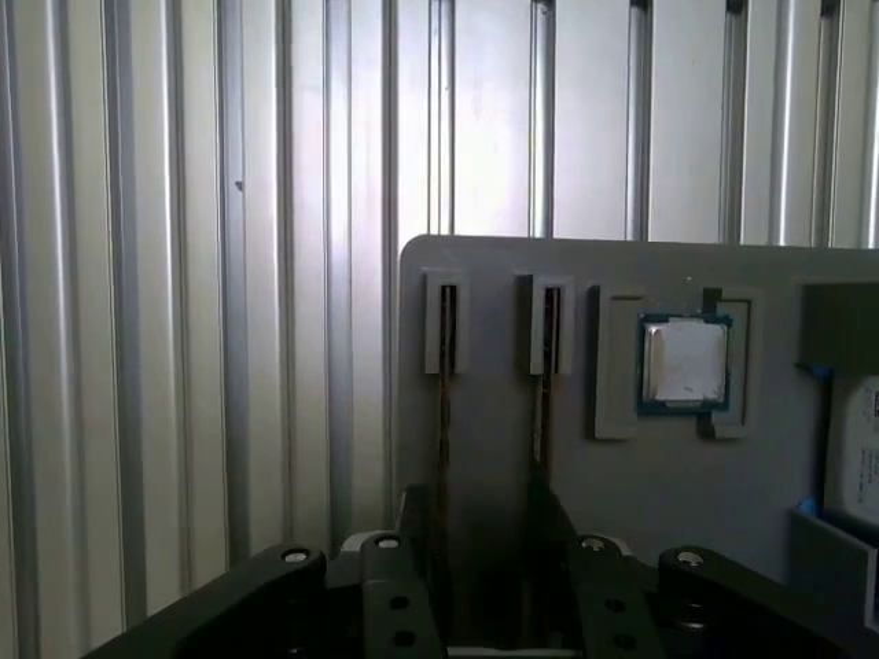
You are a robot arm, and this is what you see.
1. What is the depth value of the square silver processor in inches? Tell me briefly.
Depth: 7.8 inches.
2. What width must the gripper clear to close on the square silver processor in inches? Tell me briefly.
Best guess: 1.2 inches.
